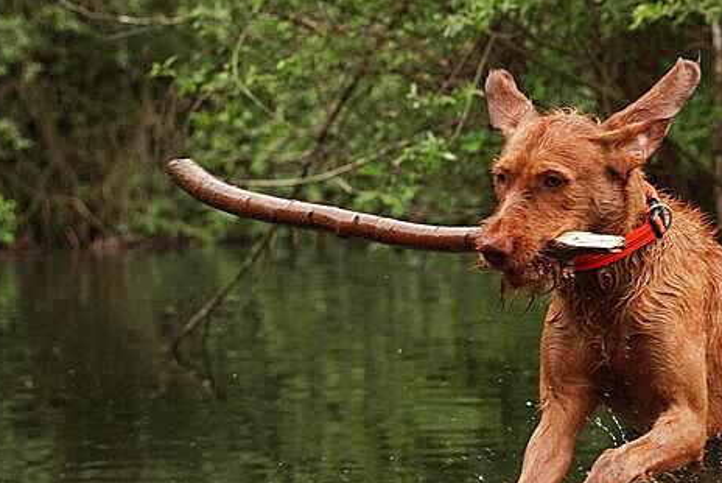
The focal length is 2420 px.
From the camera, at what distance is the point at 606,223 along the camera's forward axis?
816 cm

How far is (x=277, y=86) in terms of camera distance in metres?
18.7

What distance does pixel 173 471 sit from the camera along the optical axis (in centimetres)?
1509

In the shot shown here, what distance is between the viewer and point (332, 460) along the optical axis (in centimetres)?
1522

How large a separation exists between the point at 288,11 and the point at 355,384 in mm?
3017

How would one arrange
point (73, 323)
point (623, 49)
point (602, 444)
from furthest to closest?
point (73, 323), point (623, 49), point (602, 444)

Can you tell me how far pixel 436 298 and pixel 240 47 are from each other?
8737mm

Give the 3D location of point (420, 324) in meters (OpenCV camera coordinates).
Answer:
(0.59, 0.82, 23.93)

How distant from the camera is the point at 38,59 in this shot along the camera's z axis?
39322 mm

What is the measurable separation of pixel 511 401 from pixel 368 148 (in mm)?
2666

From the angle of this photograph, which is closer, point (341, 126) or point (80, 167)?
point (341, 126)

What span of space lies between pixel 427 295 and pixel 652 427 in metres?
19.1

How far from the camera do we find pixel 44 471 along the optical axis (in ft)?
50.3

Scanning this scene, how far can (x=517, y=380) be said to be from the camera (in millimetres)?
18795

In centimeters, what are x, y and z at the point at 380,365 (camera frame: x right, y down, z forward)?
(16, 105, 2047)

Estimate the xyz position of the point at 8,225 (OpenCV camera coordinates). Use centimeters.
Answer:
(-552, -26, 3785)

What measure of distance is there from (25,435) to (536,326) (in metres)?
7.18

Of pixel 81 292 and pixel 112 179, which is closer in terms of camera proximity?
pixel 81 292

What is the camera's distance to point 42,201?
38351mm

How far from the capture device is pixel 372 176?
63.8 feet

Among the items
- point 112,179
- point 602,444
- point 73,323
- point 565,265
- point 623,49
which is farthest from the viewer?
point 112,179

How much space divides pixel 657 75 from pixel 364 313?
745 cm

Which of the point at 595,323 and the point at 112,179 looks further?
the point at 112,179
